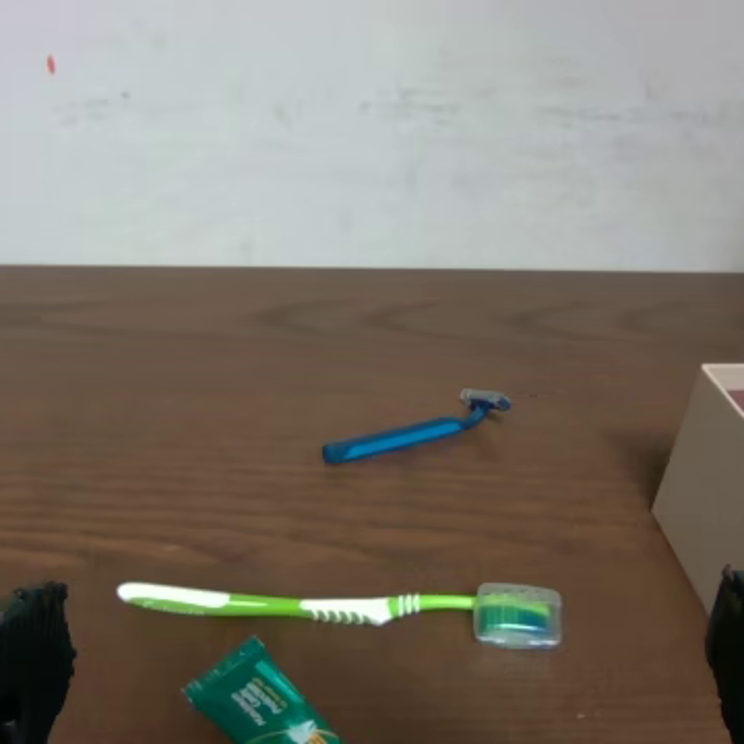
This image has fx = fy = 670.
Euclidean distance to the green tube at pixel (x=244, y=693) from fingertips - 0.184 meters
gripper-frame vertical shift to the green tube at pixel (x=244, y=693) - down by 0.146 meters
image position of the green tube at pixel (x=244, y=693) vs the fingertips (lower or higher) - lower
